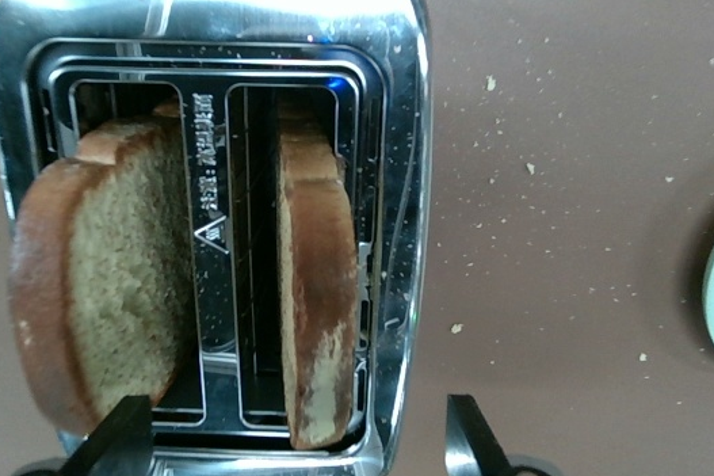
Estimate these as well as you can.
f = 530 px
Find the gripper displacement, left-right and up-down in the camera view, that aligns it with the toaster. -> 5.4 centimetres left, then 12.5 centimetres up
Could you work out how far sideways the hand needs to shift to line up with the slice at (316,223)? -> 0.5 centimetres right
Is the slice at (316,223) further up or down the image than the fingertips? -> up
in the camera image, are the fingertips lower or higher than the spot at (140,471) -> higher
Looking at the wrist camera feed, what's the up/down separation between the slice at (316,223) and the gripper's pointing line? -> 5.9 centimetres up
